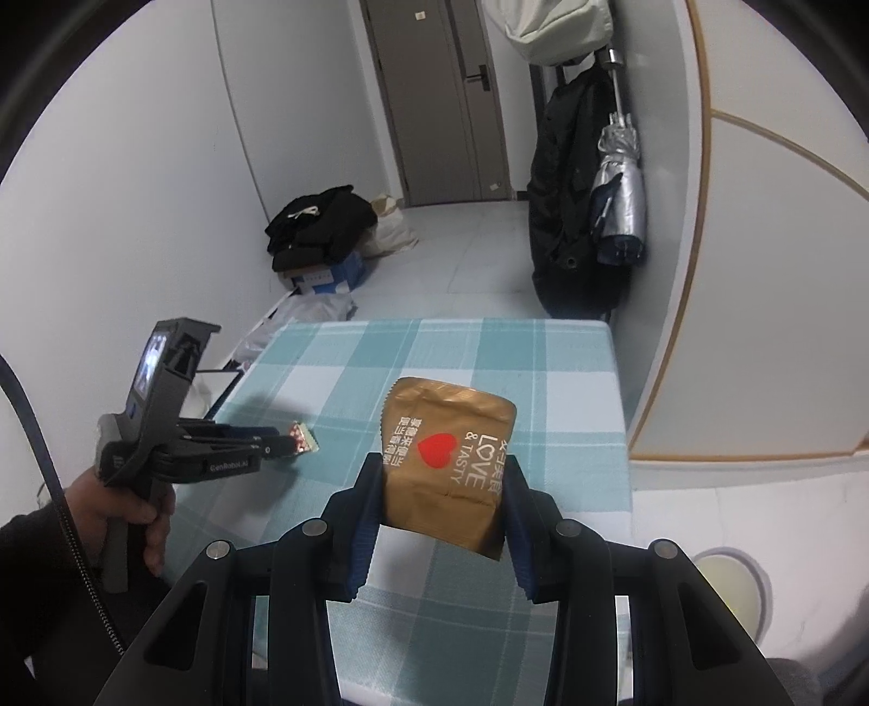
**Question:** If you stood beside the camera facing the same way as the lens, which side is the wrapper on, left or right?
**Answer:** Left

**Question:** Sweeping across the image from its right edge, which of the gold pouch or the wrapper would the gripper draw level with first?
**Answer:** The gold pouch

**Question:** Dragging both straight at the camera, does the wrapper reach it before the gold pouch?
**Answer:** No

**Question:** Would the lens need a shorter focus distance for the gold pouch than for the wrapper?
**Answer:** Yes

